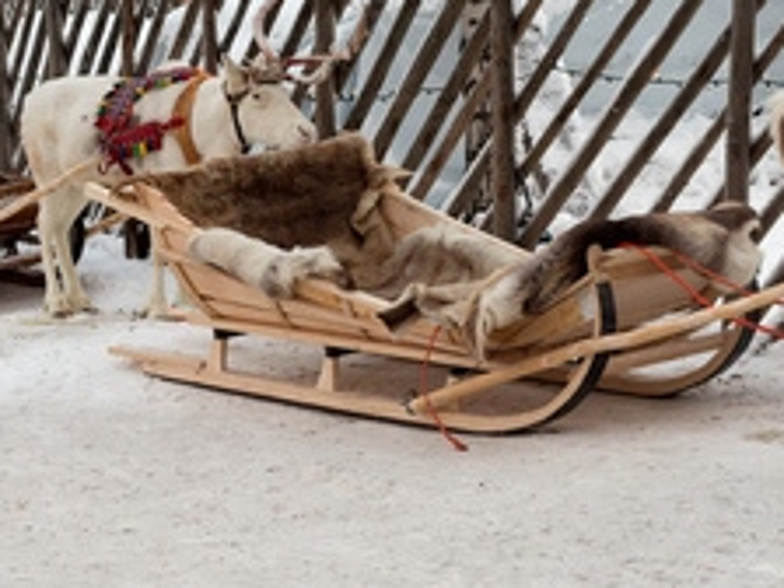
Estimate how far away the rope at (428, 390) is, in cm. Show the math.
Opposite edges: (435, 326), (466, 451)
Physical size: about 38.0 cm
Apparent size = sqrt((466 - 435)^2 + (451 - 326)^2) = 129 px
Focal length: about 1480 px
Distance from the camera = focal length * physical size / apparent size = 1480 * 38.0 / 129 = 436.0 cm
